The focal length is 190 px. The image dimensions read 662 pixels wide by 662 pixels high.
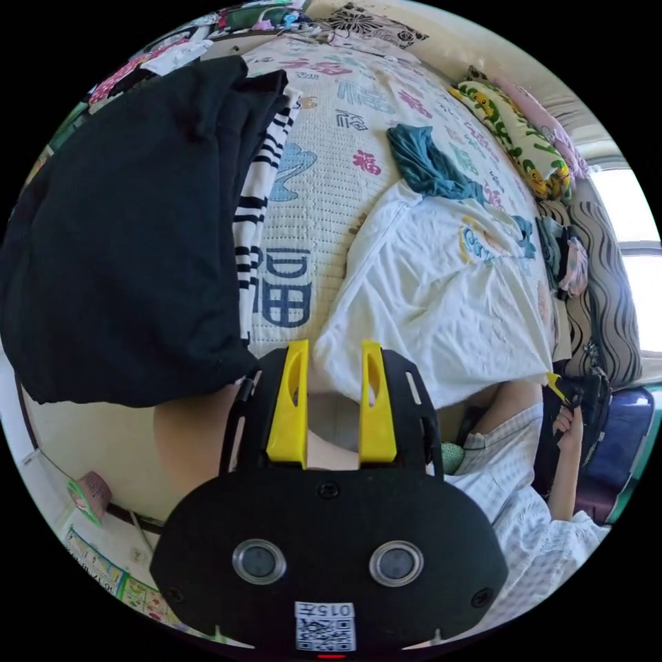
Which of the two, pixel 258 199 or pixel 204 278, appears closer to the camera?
pixel 204 278

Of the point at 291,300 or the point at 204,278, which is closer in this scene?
the point at 204,278

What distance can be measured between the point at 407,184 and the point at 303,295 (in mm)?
316

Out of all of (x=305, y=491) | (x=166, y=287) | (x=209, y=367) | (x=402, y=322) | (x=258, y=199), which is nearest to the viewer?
(x=305, y=491)

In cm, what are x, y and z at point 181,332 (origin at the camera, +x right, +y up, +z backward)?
(-10.6, 0.3, -10.7)

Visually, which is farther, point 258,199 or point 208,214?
point 258,199

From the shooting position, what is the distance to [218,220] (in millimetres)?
118

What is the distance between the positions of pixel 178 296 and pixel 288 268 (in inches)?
6.62

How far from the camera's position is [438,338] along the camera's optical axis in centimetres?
32.8

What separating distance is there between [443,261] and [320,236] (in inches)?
9.67

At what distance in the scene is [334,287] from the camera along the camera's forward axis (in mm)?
272

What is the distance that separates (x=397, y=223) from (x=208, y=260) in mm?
299

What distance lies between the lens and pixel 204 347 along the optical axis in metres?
0.12

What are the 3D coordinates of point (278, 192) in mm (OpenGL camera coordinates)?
(-88, 223, -243)

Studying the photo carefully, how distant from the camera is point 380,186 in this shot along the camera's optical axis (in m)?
0.29

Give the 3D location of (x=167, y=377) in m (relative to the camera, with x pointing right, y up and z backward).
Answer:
(-0.129, -0.031, -0.112)

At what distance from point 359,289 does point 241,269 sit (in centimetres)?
16.4

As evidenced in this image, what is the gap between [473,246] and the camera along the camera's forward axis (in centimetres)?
35.5

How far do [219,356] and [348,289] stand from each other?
0.607ft

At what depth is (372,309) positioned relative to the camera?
0.936 ft

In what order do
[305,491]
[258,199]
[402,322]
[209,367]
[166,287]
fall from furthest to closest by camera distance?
[402,322] > [258,199] > [209,367] > [166,287] > [305,491]

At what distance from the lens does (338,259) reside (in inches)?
10.71

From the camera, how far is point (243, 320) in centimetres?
21.6
